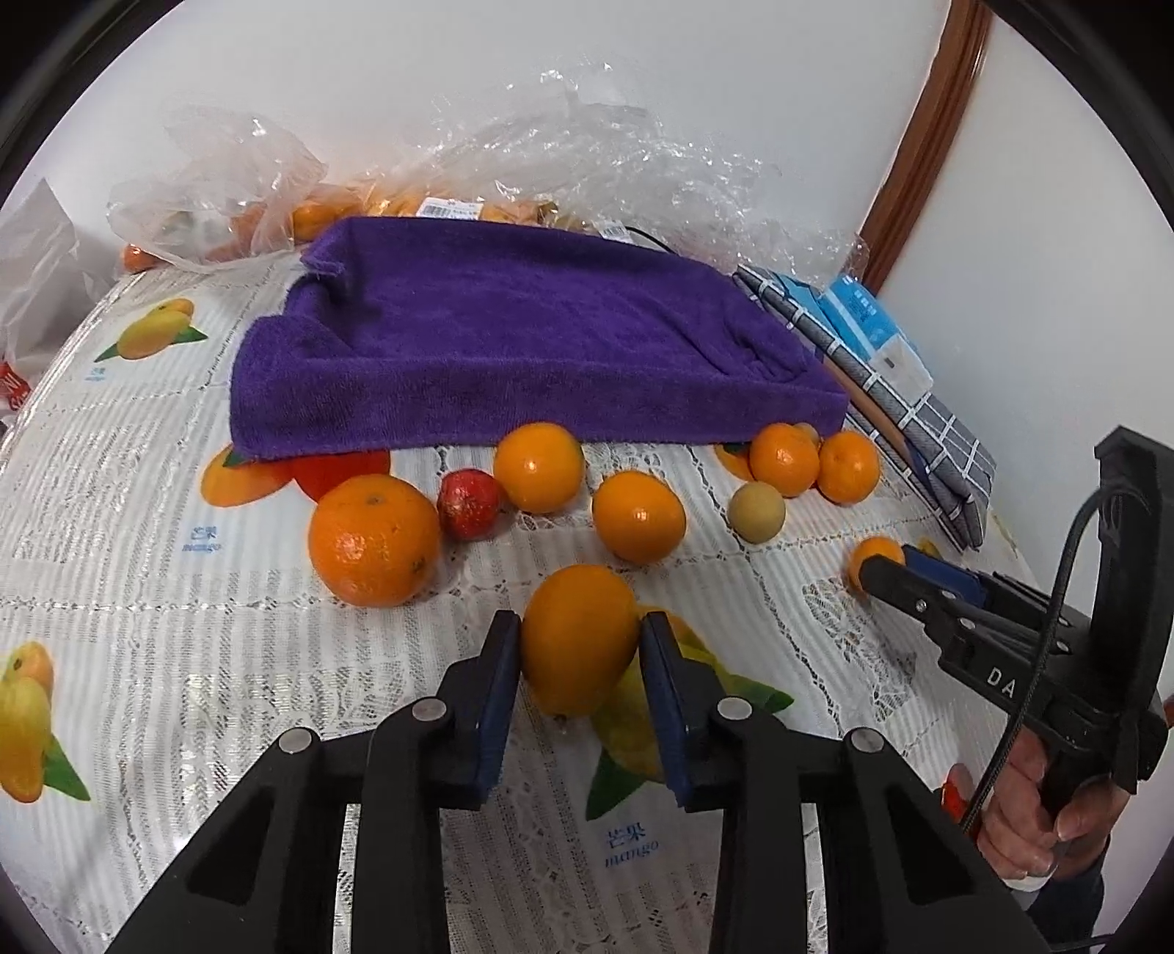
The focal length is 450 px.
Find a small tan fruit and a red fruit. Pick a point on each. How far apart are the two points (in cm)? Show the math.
Small tan fruit: at (756, 511), depth ≈ 18.6 cm
Red fruit: at (470, 503), depth ≈ 14.5 cm
Difference across the image ≈ 11.3 cm
Depth difference = 18.6 − 14.5 = 4.1 cm
Total distance = √(difference across the image² + depth difference²) = √(11.3² + 4.1²) = 12.0 cm
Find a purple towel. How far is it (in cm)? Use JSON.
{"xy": [514, 346], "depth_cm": 23.6}
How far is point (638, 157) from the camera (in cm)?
38.0
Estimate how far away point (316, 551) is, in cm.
11.2
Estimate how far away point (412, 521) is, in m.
0.12
